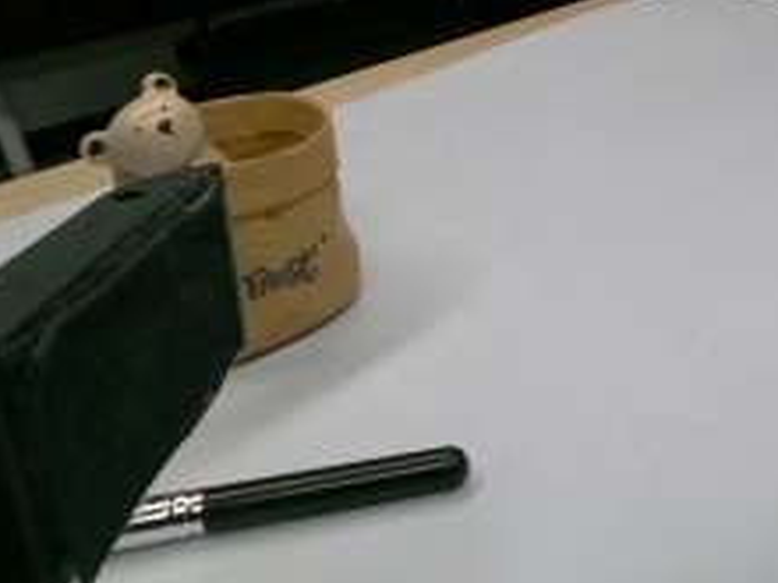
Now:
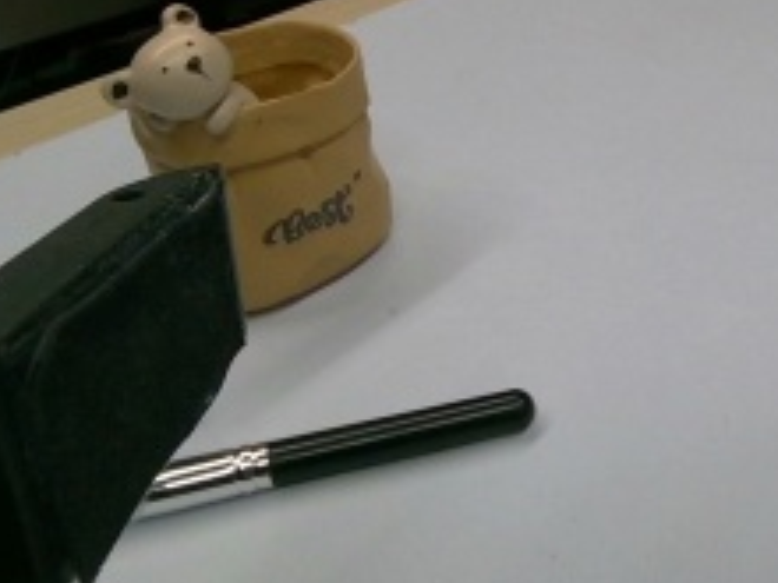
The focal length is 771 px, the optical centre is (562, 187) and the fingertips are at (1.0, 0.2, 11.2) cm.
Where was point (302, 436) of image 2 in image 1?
[237, 484]
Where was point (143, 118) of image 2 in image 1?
[118, 175]
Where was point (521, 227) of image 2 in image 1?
[489, 291]
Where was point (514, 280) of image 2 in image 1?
[471, 342]
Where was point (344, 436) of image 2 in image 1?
[277, 486]
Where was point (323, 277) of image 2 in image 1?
[286, 335]
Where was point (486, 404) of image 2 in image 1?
[418, 460]
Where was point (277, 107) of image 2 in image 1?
[243, 169]
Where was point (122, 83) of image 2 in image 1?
[98, 141]
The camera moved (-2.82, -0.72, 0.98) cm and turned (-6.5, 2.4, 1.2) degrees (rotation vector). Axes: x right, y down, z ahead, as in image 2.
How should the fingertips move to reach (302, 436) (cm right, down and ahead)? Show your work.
Same point in image 1: (237, 484)
Lens distortion: small
Without the rotation = (237, 484) rotated by (6.5, -2.4, -1.2) degrees = (216, 399)
Disparity in x = 216 - 302 = -86 px
Pixels from centre = 216 - 562 = -346 px
Depth = (focal length * move right - pixels from centre * move ahead) / disparity = (771 * (-2.82) - (-346) * 0.98) / (-86) = (-2174.22 - (-339.08)) / (-86) = -1835.14 / (-86) = 21.3 cm
Right of the camera = (x - centre x) * depth / focal length = (302 - 562) * 21.3 / 771 = -7.2 cm
Down from the camera = (y - centre y) * depth / focal length = (436 - 187) * 21.3 / 771 = 6.9 cm
Offset = (right, down, depth) - fingertips = (-7.2, 6.9, 21.3) - (1.0, 0.2, 11.2) = (-8.2, 6.7, 10.1) cm
Between the fingers? no
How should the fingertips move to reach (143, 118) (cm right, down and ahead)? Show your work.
Same point in image 1: (118, 175)
Lens distortion: small
Without the rotation = (118, 175) rotated by (6.5, -2.4, -1.2) degrees = (69, 96)
Disparity in x = 69 - 143 = -74 px
Pixels from centre = 69 - 562 = -493 px
Depth = (focal length * move right - pixels from centre * move ahead) / disparity = (771 * (-2.82) - (-493) * 0.98) / (-74) = (-2174.22 - (-483.14)) / (-74) = -1691.08 / (-74) = 22.9 cm
Right of the camera = (x - centre x) * depth / focal length = (143 - 562) * 22.9 / 771 = -12.4 cm
Down from the camera = (y - centre y) * depth / focal length = (118 - 187) * 22.9 / 771 = -2.0 cm
Offset = (right, down, depth) - fingertips = (-12.4, -2.0, 22.9) - (1.0, 0.2, 11.2) = (-13.4, -2.2, 11.7) cm
Between the fingers? no
